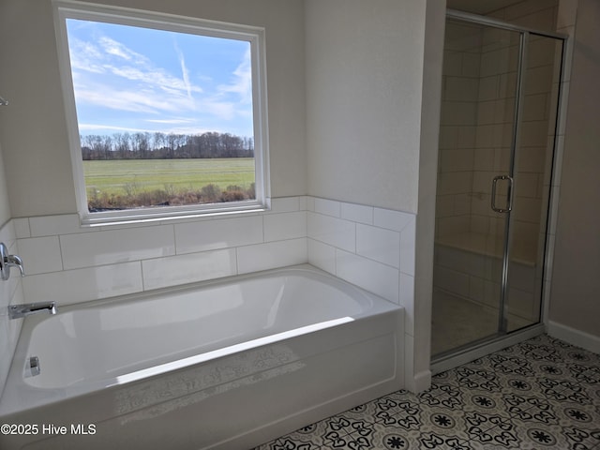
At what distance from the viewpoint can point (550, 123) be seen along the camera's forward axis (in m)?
2.54

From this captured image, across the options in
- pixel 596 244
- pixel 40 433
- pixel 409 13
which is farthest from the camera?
pixel 596 244

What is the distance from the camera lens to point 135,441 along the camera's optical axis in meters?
1.49

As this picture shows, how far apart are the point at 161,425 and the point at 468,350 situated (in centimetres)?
183

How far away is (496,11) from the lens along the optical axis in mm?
3166

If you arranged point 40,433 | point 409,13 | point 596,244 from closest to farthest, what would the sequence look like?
point 40,433 < point 409,13 < point 596,244

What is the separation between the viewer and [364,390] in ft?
6.62

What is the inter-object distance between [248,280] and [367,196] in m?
1.00

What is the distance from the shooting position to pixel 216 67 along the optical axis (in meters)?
2.57

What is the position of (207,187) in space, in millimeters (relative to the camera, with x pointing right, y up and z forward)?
(-637, 262, 2639)

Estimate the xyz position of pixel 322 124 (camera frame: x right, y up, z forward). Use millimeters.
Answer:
(156, 685, 2602)

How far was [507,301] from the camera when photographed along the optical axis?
2.67 meters

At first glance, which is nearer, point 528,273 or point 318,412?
point 318,412

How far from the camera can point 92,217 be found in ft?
7.47

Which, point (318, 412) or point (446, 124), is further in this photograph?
point (446, 124)

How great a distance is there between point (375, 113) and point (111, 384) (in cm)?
179

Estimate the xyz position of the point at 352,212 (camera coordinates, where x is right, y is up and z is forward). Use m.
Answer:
(0.33, 0.08, 2.39)

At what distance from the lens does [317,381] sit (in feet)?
6.12

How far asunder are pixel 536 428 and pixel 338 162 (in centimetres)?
175

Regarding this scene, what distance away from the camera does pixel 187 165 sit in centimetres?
256

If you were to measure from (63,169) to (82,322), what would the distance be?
2.80ft

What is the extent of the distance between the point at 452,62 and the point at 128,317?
2.55 meters

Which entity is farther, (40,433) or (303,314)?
(303,314)
